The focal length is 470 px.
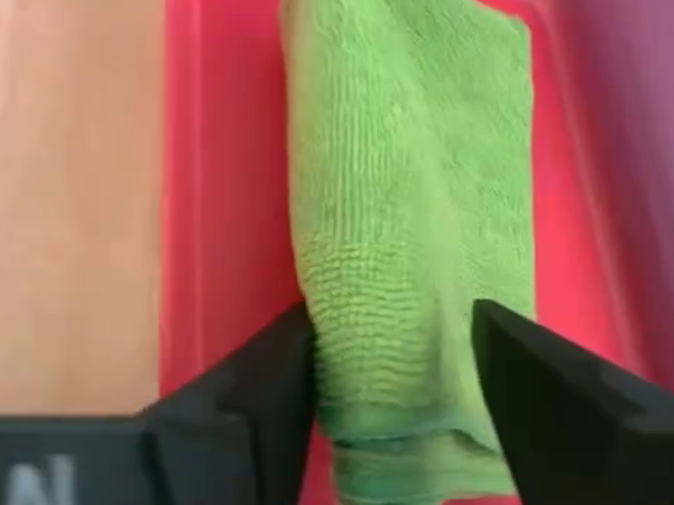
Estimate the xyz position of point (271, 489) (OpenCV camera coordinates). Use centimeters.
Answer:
(-0.9, 3.2, 6.4)

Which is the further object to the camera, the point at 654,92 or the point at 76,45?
the point at 654,92

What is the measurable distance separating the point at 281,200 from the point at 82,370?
3.10 inches

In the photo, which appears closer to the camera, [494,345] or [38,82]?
[494,345]

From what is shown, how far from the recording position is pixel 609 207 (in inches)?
8.20

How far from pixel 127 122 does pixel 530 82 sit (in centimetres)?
14.3

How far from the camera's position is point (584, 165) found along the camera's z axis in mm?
217

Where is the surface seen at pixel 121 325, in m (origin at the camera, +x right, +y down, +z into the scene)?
(-0.065, 0.022, 0.143)

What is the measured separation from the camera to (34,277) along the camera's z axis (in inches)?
5.49

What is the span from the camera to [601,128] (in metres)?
0.212

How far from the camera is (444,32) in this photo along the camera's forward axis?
6.07 inches

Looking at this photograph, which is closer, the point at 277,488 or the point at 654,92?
the point at 277,488

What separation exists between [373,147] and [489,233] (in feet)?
0.187

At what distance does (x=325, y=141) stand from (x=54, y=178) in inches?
3.67

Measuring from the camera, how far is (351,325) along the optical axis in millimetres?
102

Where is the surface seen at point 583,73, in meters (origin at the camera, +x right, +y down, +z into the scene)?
(0.117, -0.085, 0.220)

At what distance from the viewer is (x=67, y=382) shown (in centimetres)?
13.5

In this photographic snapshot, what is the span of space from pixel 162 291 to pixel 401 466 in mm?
87

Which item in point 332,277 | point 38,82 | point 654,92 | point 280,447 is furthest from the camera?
point 654,92

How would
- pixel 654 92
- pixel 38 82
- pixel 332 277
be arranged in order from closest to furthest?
pixel 332 277 < pixel 38 82 < pixel 654 92

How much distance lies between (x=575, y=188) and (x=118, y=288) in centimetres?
19.3

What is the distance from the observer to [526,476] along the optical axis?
0.067m

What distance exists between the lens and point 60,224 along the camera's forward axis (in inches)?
5.73
